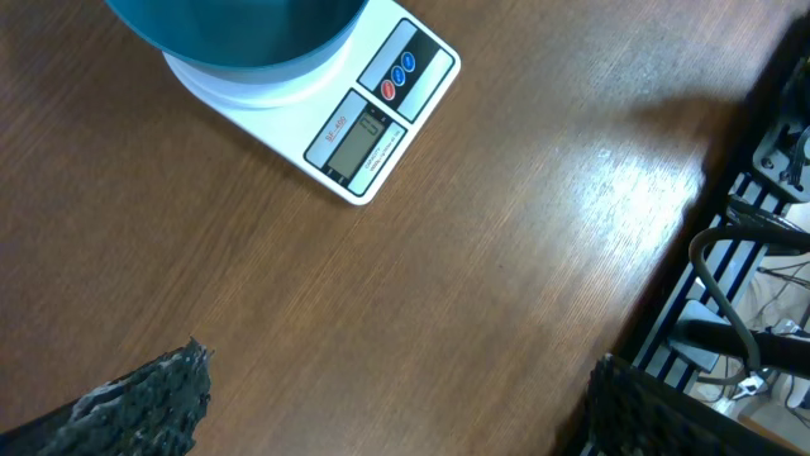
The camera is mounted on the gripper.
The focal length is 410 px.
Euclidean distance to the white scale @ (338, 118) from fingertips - 25.9 centimeters
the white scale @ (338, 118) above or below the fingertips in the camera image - above
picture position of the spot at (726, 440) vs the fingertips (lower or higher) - lower
